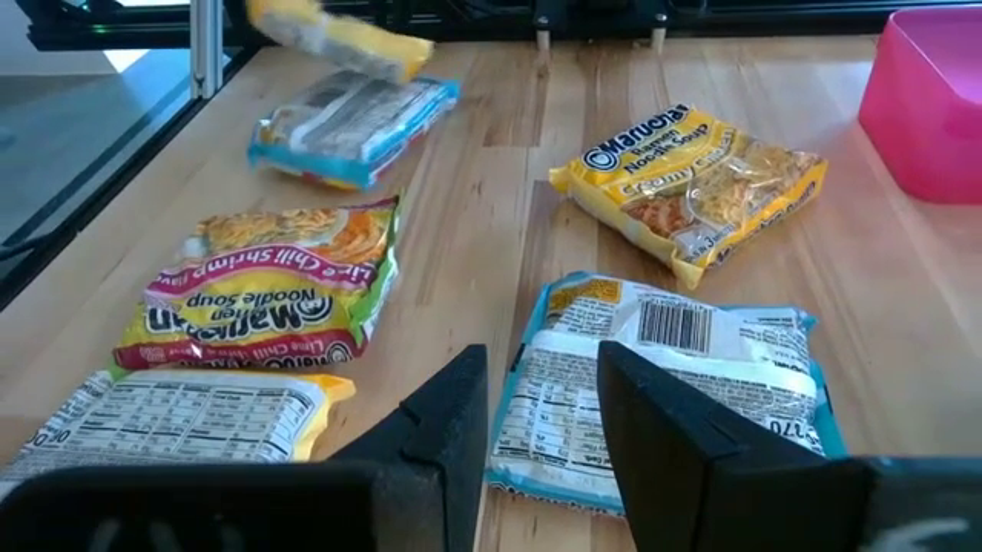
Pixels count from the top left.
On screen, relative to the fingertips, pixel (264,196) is higher.
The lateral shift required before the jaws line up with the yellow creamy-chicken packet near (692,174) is 10 cm to the right.
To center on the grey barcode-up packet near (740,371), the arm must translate right.
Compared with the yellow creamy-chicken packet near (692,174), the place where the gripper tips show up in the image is lower.
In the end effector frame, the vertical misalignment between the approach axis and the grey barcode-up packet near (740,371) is 5 cm down.
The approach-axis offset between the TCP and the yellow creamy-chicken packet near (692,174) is 20 cm.
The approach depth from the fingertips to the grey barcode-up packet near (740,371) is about 8 cm.
